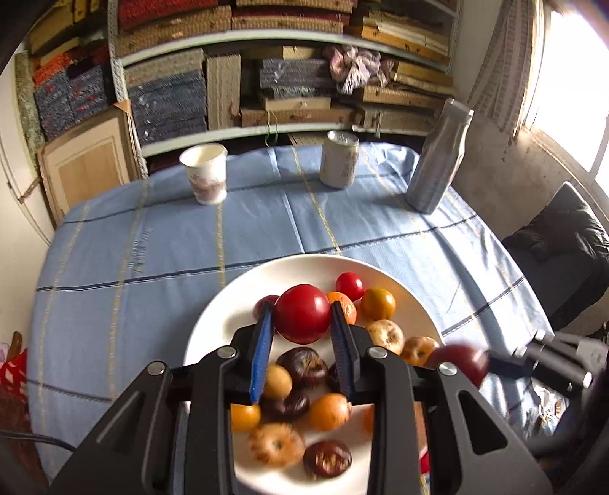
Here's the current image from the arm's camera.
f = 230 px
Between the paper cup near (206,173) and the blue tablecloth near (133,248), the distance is 16.0 cm.
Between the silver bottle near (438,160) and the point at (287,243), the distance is 27.9 cm.
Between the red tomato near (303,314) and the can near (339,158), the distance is 31.8 cm.
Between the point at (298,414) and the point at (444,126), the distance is 41.4 cm.
